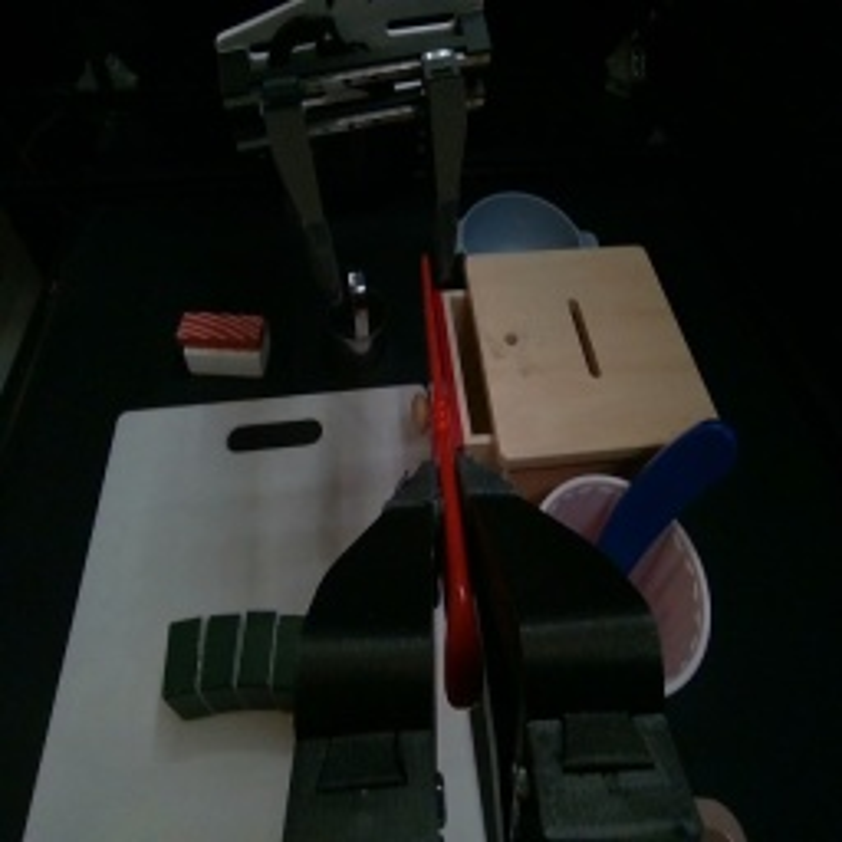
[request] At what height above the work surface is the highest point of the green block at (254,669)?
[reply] Its top is 3.7 cm up.
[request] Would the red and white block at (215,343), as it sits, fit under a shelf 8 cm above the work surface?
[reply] yes
